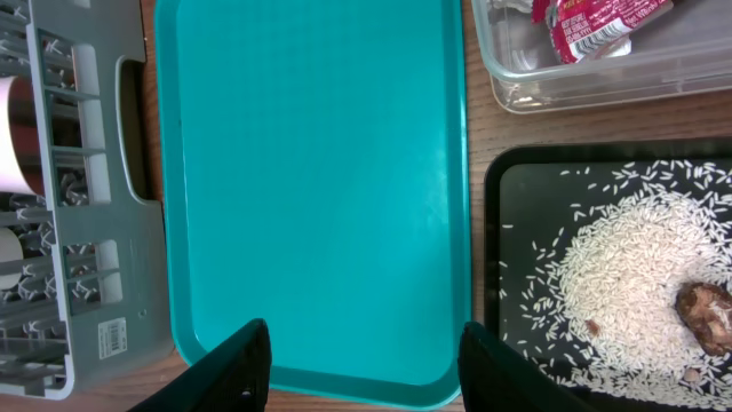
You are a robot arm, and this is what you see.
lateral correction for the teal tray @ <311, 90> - 48 millimeters to the left
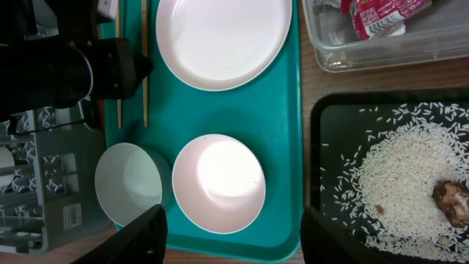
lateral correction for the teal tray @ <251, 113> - 24 millimeters to the right
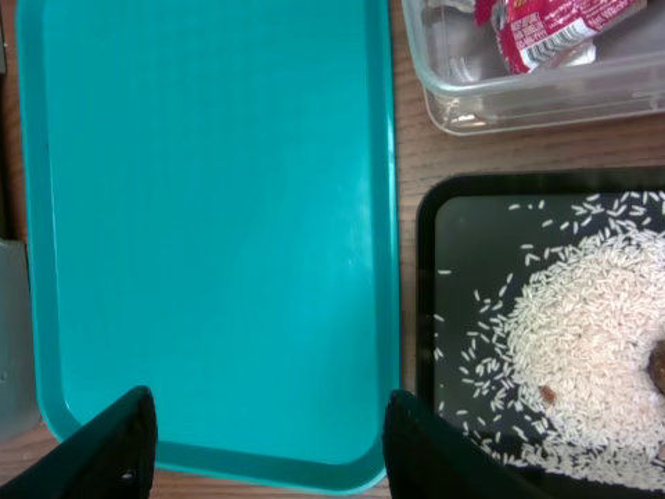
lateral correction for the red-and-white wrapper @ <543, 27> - 133 millimeters to the right
